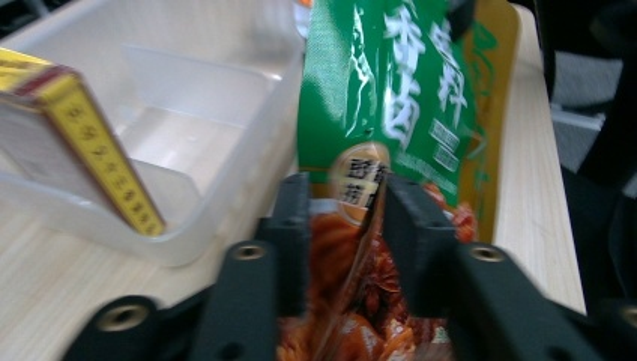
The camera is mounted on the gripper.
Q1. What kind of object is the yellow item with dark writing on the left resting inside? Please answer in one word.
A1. Bin

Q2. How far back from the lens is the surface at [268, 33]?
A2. 317 millimetres.

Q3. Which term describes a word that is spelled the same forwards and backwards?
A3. A palindrome

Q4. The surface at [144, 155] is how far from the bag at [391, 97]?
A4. 223 millimetres.

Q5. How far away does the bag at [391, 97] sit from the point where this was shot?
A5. 134 millimetres.

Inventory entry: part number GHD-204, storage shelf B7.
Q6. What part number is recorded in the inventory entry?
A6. GHD-204

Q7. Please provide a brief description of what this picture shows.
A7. A black gripper is positioned at a green food packet with a clear window showing reddish-brown contents, beside a translucent bin holding a yellow box on a light wooden surface.

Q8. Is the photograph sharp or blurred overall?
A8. Somewhat blurred

